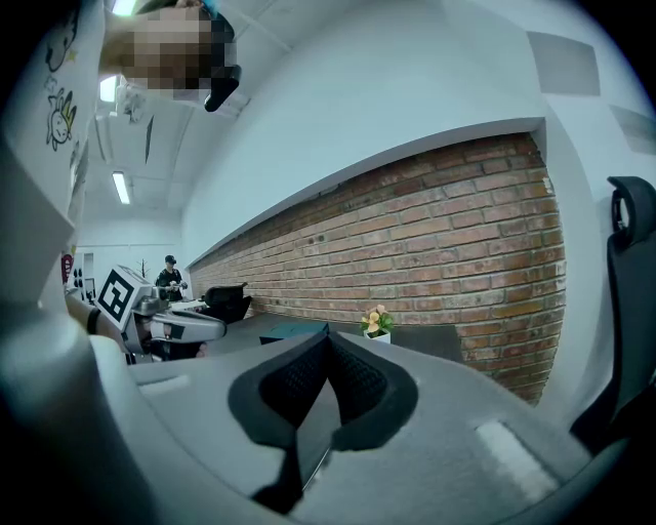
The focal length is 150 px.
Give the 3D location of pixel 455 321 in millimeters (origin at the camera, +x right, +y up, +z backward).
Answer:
(487, -246, -459)

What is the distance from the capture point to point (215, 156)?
1.512m

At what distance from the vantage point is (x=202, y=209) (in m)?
1.777

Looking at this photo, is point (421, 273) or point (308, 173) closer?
point (421, 273)

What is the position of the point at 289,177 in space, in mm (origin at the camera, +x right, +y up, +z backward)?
(-192, 403, -730)

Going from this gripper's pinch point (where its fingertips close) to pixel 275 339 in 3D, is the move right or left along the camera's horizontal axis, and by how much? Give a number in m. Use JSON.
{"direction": "left", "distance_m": 0.185}

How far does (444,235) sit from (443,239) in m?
0.016

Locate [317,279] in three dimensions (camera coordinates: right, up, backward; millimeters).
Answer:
(-53, -124, -829)

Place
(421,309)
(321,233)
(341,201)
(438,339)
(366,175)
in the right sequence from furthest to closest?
(321,233) > (341,201) > (366,175) > (421,309) > (438,339)

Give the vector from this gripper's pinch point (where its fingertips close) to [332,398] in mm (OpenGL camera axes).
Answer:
(20, -276, -177)

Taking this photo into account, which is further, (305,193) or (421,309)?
(305,193)

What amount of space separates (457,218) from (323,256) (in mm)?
615

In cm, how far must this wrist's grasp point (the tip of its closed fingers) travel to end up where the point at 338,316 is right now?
70.4

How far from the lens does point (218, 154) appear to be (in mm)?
1439

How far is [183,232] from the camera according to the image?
295.1 centimetres

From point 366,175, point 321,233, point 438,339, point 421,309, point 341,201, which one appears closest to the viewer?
point 438,339

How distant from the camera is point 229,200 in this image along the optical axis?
1193mm

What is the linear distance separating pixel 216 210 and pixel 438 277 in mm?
1900

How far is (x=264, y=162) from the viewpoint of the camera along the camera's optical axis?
0.858 metres

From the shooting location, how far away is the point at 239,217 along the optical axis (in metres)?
1.072

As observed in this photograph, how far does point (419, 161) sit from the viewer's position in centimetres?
50.4

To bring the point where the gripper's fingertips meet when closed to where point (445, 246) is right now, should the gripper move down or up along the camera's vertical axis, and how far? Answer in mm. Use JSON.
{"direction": "up", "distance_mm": 89}

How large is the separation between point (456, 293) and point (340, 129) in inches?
31.54

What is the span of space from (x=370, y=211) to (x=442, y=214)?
11.34 inches

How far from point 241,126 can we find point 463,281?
197.5 centimetres

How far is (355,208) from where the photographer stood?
68.2 centimetres

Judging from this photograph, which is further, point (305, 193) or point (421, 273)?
point (305, 193)
